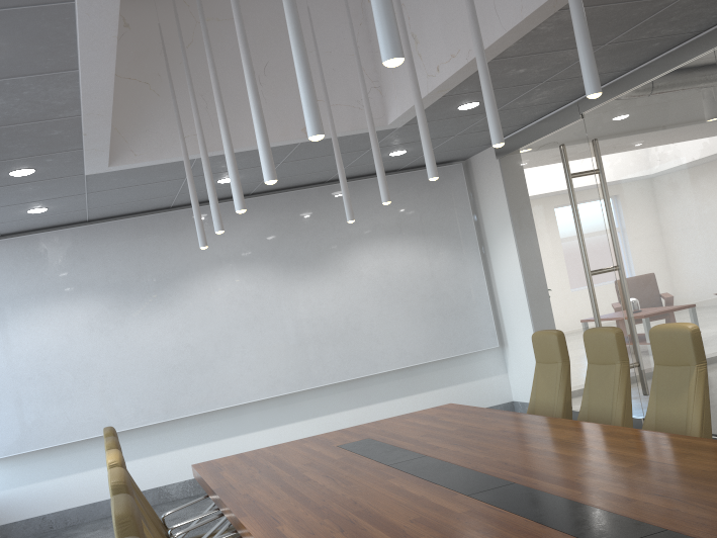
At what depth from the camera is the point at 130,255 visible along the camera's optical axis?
10.6 meters

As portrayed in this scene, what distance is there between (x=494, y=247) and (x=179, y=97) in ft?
17.3

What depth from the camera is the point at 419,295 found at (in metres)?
11.6

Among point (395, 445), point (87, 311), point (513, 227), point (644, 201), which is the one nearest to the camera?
point (395, 445)

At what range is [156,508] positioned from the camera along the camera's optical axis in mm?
10401

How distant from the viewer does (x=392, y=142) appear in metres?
9.56

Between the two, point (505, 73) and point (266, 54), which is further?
point (266, 54)

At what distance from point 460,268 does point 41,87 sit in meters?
7.44

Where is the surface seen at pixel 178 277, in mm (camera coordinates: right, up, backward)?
(-2176, -104, -10759)

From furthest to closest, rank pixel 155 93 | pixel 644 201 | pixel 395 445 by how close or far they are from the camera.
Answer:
pixel 644 201, pixel 155 93, pixel 395 445

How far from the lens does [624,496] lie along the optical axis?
382 cm

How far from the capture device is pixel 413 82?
239 inches

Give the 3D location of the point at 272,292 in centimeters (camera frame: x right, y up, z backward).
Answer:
(-107, -30, -1107)

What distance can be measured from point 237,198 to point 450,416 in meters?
2.61

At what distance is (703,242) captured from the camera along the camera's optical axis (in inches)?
312

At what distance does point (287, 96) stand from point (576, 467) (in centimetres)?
486

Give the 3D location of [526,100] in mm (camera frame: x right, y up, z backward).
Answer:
(1613, 1619, -8794)

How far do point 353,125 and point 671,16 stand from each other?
292cm

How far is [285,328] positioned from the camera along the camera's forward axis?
36.4 feet

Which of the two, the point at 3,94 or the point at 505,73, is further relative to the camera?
the point at 505,73

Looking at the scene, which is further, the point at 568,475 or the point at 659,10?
the point at 659,10

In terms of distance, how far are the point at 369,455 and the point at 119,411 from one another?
17.4 feet

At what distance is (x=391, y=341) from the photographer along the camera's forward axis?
11.5 metres
